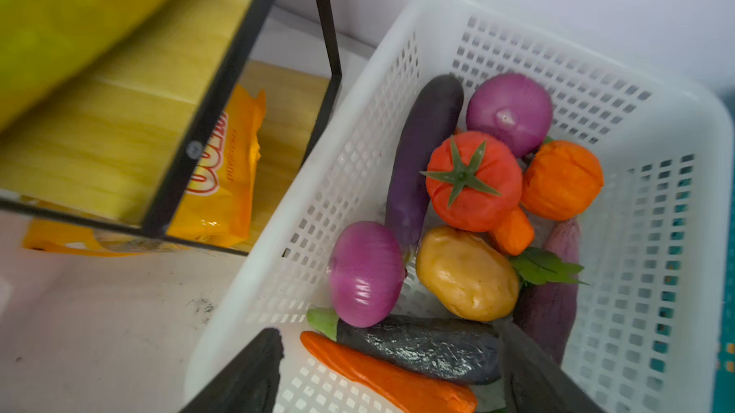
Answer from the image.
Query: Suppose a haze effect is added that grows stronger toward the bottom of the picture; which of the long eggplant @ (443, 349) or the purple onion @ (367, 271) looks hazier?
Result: the long eggplant
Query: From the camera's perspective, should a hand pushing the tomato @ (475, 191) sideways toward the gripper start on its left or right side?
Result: right
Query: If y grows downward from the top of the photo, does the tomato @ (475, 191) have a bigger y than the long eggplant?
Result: no
